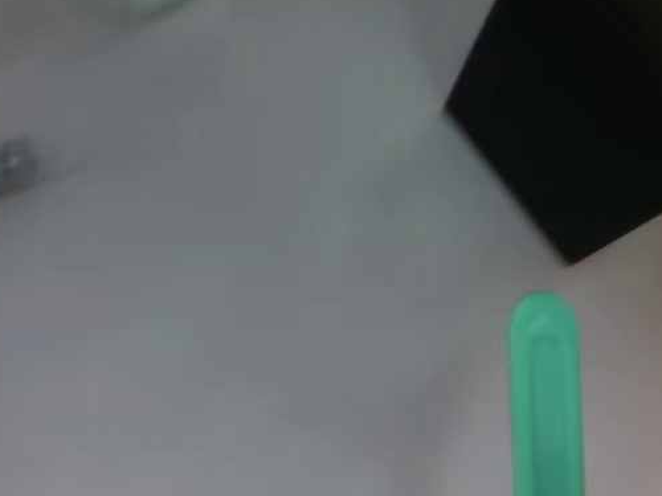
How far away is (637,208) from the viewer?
0.217 meters

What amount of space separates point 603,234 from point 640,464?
0.267 feet

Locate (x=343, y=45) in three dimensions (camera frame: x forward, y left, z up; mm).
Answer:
(288, -5, 73)

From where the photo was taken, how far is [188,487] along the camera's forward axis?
0.253 metres

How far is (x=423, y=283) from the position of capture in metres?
0.272

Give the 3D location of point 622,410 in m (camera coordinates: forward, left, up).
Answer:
(0.268, -0.097, -0.054)

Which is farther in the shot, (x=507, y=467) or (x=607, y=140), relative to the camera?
(x=507, y=467)

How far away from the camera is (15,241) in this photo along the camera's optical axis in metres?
0.266

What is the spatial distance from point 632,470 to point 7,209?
0.727 feet

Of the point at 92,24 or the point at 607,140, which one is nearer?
the point at 607,140

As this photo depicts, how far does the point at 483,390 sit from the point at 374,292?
0.048m

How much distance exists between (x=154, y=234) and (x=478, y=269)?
11.0 centimetres

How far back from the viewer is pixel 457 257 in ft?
0.900

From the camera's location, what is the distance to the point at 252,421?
0.259 metres

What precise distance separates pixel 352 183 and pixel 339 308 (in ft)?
0.145

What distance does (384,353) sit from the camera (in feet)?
0.873

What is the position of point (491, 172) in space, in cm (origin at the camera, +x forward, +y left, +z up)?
(27.9, -5.6, 2.6)

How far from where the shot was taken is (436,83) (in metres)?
0.287

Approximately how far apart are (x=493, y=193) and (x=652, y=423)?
0.093m

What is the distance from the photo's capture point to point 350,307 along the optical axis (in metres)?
0.268
